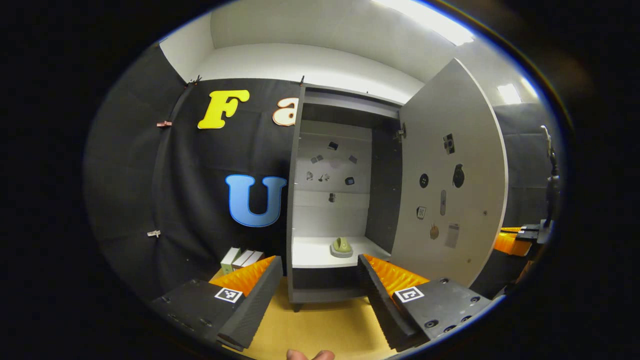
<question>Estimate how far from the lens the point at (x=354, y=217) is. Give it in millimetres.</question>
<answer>The camera is 759 millimetres from the point at (x=354, y=217).</answer>
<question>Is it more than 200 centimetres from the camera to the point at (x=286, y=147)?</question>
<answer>no</answer>
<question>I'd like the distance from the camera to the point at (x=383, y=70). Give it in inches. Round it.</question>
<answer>Depth: 41 inches.</answer>
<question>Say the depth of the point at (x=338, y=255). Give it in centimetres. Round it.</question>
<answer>Close to 50 centimetres.</answer>
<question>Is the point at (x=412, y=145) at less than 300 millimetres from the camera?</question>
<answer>no</answer>
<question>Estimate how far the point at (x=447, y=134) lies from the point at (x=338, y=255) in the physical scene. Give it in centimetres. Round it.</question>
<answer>I'd say 55 centimetres.</answer>
